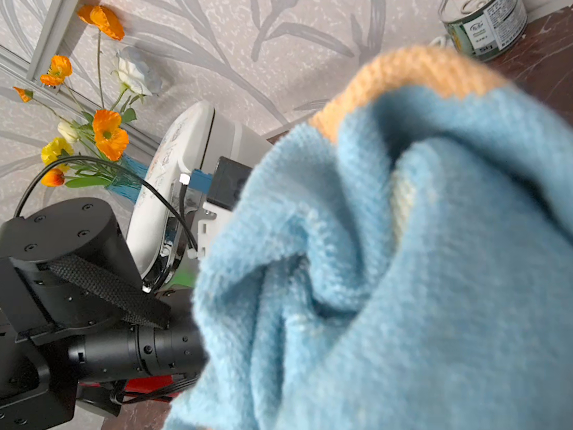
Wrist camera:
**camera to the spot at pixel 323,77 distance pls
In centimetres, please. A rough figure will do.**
60 cm

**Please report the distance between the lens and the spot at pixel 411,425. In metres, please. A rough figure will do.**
0.05 m

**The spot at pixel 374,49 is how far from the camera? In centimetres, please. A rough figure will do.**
53 cm

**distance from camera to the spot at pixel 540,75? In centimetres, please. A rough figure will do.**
37 cm

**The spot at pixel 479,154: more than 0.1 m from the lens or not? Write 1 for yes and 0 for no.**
0

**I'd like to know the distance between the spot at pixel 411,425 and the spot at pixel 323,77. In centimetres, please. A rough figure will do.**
60 cm

